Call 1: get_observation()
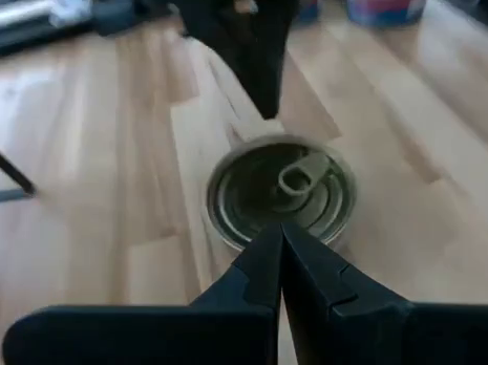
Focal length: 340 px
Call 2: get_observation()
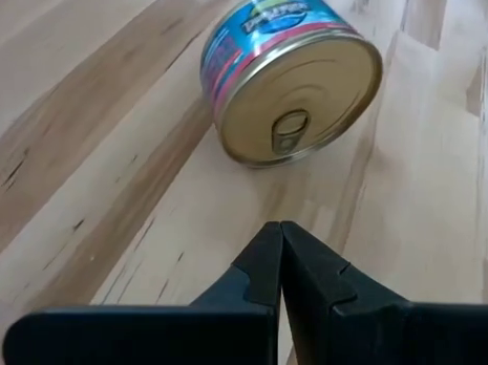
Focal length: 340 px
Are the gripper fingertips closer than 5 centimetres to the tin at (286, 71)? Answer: nope
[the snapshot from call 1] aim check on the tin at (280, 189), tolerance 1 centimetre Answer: nope
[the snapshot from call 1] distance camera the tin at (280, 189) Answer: 20.8 centimetres
